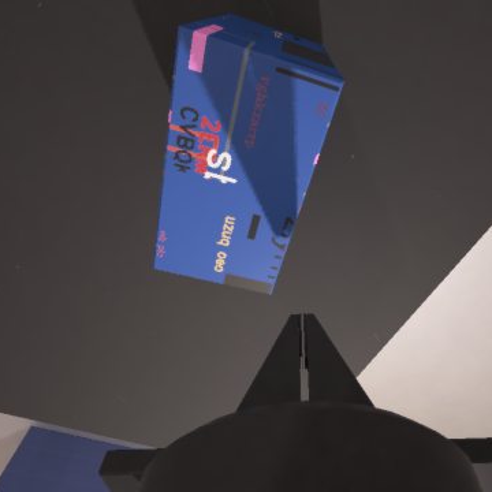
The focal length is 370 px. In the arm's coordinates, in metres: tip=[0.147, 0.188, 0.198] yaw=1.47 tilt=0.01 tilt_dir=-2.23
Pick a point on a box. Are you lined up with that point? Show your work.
Box: pixel (239, 148)
Where the gripper would land: (299, 191)
Offset right in the picture ≈ -0.018 m
Offset up in the picture ≈ 0.061 m
Picture right, in the arm's axes = (cos(yaw), sin(yaw)) = (cos(1.47), sin(1.47)) = (0.101, 0.995)
Picture up, in the arm's axes = (-sin(yaw), cos(yaw)) = (-0.995, 0.101)
Move = offset right · picture right + offset up · picture up = -0.018 · (0.101, 0.995) + 0.061 · (-0.995, 0.101) = (-0.063, -0.012) m
Target = tip + move = (0.147, 0.188) + (-0.063, -0.012) = (0.084, 0.176) m
Distance to move = √((-0.063)² + (-0.012)²) = 0.064 m
Lined up (within 0.02 m)? 0.064 ≥ 0.02, so no
